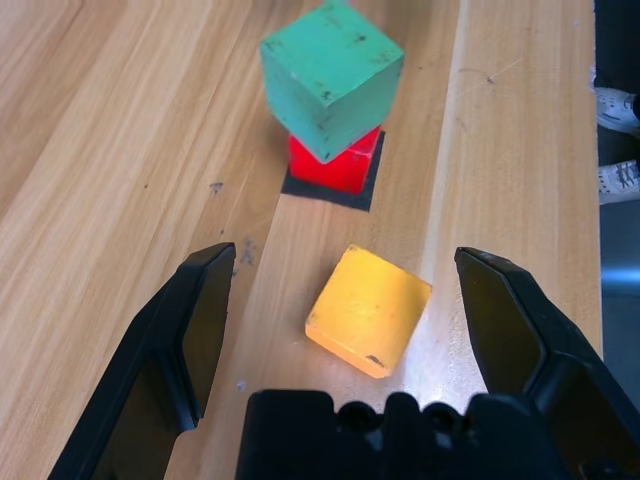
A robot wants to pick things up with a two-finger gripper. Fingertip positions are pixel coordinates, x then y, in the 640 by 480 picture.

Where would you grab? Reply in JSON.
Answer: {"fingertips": [[303, 287], [421, 354]]}

